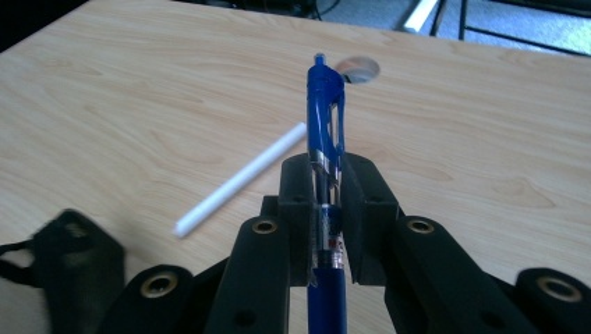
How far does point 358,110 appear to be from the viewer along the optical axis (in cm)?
29.4

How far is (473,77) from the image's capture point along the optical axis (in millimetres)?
300

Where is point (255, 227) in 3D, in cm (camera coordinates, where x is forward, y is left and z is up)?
(7.3, 0.9, -1.5)

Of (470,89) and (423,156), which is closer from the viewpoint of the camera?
(423,156)

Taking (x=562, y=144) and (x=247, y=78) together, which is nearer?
(x=562, y=144)

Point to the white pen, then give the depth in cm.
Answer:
(240, 180), 25.2 cm

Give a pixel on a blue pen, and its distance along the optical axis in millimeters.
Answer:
[324, 125], 109 millimeters

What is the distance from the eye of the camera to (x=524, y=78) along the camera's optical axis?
0.29m

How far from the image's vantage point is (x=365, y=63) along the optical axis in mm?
341

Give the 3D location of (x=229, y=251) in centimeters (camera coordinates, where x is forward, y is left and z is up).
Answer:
(22.5, 4.9, -6.3)

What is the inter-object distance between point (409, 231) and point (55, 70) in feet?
1.77

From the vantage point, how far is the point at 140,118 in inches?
13.22

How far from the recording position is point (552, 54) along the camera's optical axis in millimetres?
303

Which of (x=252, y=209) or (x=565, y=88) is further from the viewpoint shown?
(x=565, y=88)

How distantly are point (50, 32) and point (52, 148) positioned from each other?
320 millimetres

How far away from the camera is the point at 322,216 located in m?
0.09

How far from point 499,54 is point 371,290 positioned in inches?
11.13

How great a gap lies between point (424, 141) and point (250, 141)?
0.516 ft

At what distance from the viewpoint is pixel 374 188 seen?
0.08 meters
